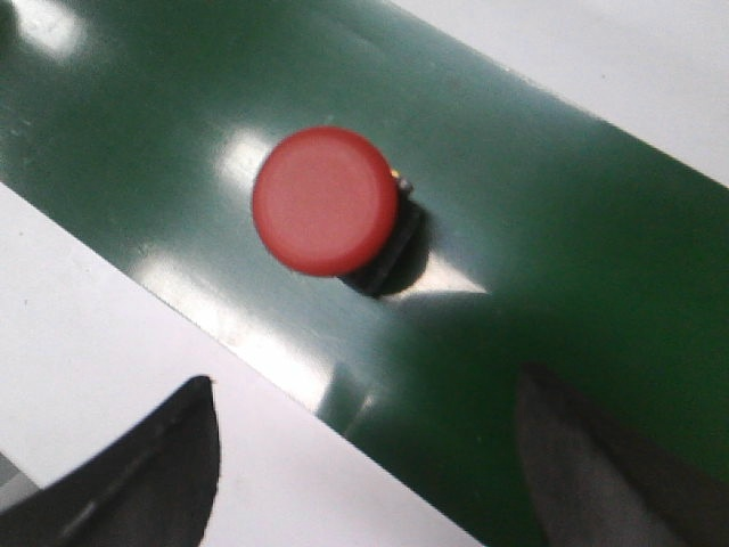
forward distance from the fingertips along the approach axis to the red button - 4.1 cm.
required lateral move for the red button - Left.
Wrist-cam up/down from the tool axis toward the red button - Up.
